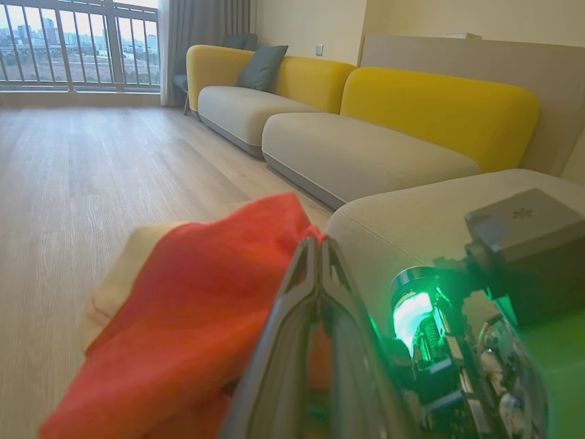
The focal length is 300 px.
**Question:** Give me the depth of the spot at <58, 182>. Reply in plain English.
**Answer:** From the look of it, the spot at <58, 182> is 1.56 m from the camera.

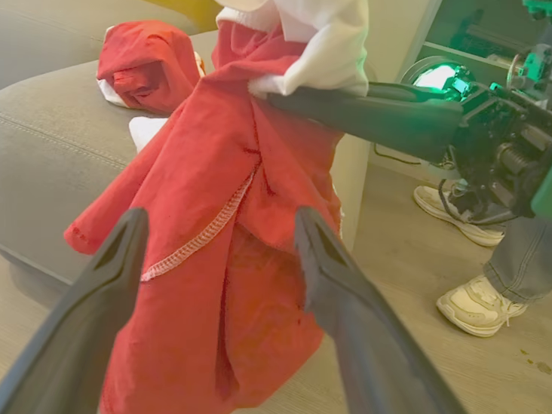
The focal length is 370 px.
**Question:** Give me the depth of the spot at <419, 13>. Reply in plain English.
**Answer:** From the look of it, the spot at <419, 13> is 1.60 m from the camera.

